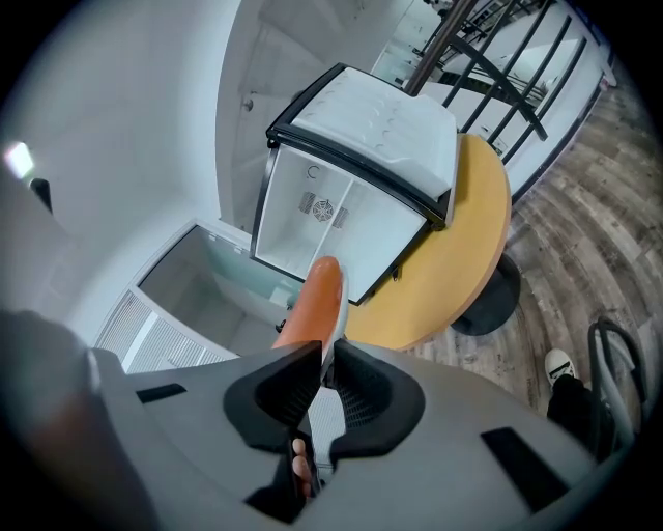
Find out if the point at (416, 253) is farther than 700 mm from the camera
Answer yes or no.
no

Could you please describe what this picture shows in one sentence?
A gripper with black jaws is near a smooth orange object in front of an open white box with black edges, which sits on a round wooden-topped table in a room with a wood-look floor.

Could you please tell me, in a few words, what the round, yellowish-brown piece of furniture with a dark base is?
A round table

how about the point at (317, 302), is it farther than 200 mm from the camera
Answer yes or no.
no

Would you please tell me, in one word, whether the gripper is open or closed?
Closed

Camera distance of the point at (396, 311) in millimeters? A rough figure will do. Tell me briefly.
It's roughly 415 mm from the lens.

